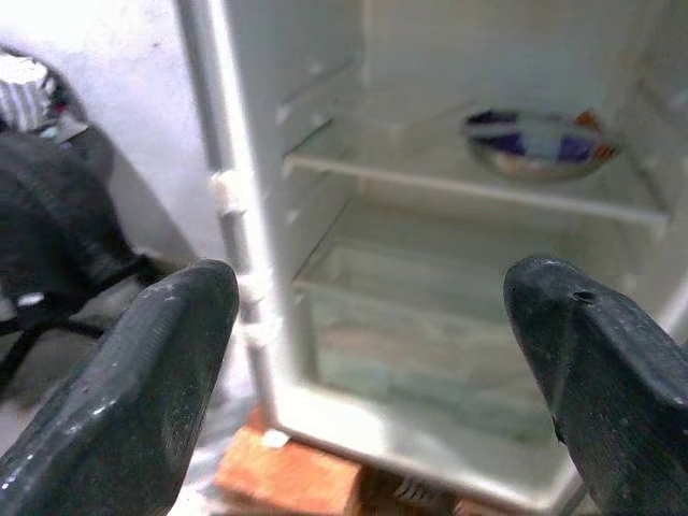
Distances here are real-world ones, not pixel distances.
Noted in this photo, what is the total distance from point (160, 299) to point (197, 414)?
24 millimetres

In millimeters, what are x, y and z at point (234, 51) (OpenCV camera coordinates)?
(-93, -176, 377)

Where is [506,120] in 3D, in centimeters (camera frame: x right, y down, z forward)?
(18.6, -15.2, 49.4)

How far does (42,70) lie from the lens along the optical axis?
2.795 feet

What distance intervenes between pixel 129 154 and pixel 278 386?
687 mm

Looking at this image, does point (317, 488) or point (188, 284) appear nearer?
point (188, 284)

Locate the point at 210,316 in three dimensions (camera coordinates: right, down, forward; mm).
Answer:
(-26, 12, 86)

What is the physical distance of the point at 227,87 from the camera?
1.252 ft

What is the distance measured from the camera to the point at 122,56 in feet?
2.81

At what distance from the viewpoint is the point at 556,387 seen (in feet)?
0.27

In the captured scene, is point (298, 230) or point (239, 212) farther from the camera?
point (298, 230)

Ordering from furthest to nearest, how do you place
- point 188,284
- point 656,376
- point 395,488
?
point 395,488 > point 188,284 > point 656,376

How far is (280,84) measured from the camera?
0.45m

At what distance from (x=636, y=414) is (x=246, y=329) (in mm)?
509

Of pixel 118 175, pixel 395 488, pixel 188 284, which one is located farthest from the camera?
pixel 118 175

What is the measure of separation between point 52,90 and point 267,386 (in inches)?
29.45

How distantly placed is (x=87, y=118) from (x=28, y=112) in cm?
17.4

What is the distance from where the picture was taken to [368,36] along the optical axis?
61.2 centimetres

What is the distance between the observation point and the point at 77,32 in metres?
0.86

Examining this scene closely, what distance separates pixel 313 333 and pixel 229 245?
222 mm

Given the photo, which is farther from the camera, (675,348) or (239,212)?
(239,212)

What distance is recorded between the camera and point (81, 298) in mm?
739

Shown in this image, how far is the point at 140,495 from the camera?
63 millimetres
